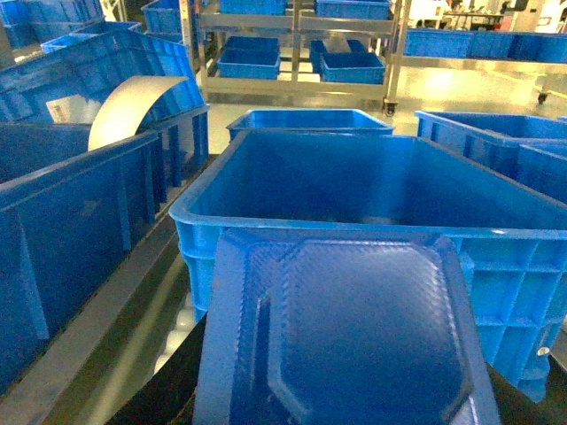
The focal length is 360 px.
- Could you tell me how far apart the spot at pixel (x=426, y=358) and the spot at pixel (x=97, y=110) really are?
- Roughly 72 centimeters
- how far away is the spot at pixel (x=426, y=358) from the camera in this shot
- Roughly 6 centimeters
- Which one is more in the foreground, the spot at pixel (x=97, y=110) or the spot at pixel (x=476, y=236)?
- The spot at pixel (x=476, y=236)
- Tell me the distance from the camera to the spot at pixel (x=125, y=327).
- Roughly 38 centimeters
- Which has the lower depth value, the spot at pixel (x=221, y=367) or the spot at pixel (x=388, y=164)?
- The spot at pixel (x=221, y=367)
